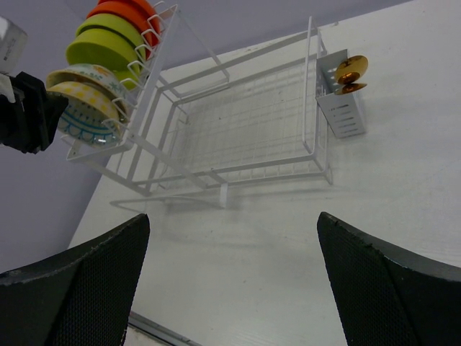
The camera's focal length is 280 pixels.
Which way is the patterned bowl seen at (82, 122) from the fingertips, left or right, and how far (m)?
Left: 0.238 metres.
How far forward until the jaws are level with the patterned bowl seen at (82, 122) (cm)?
26.2 centimetres.
